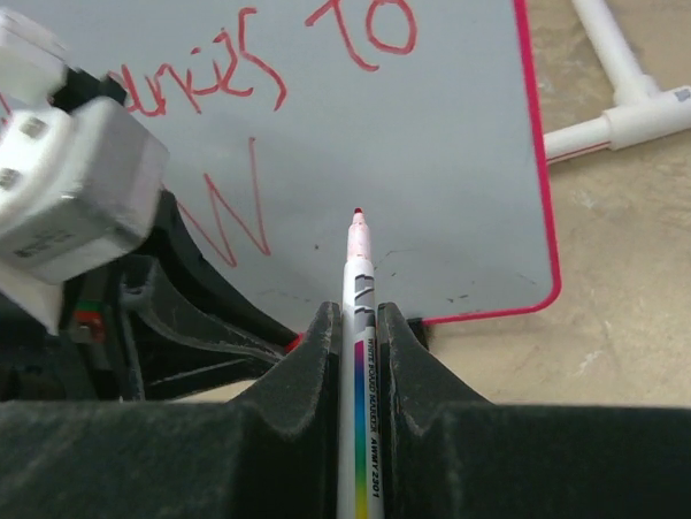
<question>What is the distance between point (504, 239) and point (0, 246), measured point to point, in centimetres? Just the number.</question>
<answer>26.8</answer>
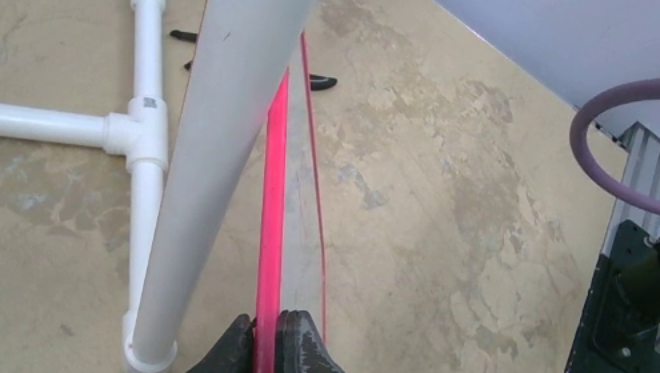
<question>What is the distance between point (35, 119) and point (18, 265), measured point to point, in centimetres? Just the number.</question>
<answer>11.7</answer>
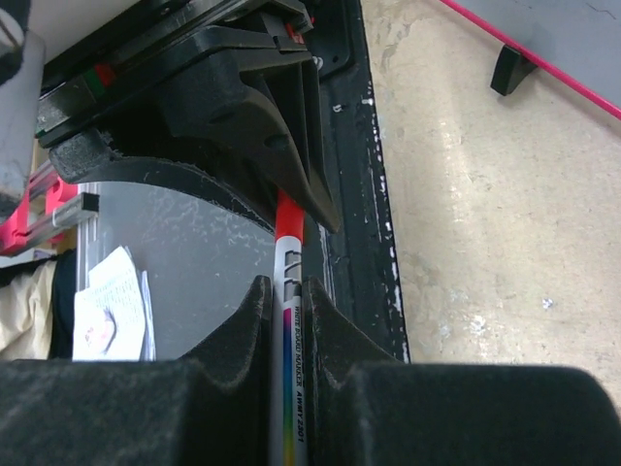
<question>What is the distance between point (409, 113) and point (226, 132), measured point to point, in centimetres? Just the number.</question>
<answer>25.1</answer>
